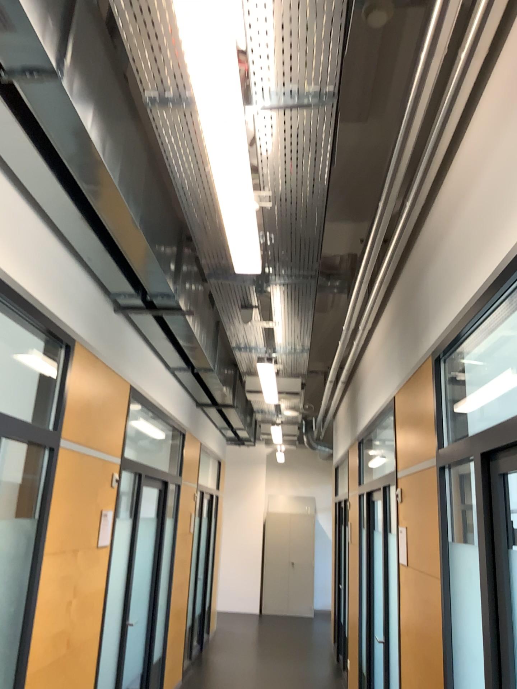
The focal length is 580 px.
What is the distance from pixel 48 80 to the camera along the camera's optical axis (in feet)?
5.56

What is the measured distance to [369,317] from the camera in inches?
178

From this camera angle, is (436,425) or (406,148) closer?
(406,148)

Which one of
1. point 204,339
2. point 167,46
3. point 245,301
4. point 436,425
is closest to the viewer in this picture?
point 167,46

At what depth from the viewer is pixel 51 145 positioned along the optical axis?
2.00 meters

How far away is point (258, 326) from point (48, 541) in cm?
229

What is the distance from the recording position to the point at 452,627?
7.70 feet

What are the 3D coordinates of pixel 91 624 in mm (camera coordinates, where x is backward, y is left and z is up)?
(-3314, 954, -1652)

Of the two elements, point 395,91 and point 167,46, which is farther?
point 395,91

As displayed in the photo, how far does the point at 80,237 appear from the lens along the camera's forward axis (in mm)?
2771

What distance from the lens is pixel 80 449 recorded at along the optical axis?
10.2ft

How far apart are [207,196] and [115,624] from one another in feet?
9.53

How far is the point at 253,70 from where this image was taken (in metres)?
1.93

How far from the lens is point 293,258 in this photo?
327 cm

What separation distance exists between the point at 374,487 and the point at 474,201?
2.80 m

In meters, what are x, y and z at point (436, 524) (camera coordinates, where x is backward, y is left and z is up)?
(-2.62, -0.81, -0.85)

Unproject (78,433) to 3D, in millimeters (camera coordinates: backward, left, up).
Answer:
(-3086, 960, -515)

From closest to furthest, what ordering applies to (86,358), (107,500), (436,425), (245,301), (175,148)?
(175,148), (436,425), (86,358), (107,500), (245,301)

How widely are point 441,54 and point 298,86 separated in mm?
574

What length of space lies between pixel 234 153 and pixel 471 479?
1.42 meters

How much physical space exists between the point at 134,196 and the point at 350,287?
2.02 metres

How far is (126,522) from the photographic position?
411 centimetres

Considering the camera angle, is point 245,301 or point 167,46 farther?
point 245,301
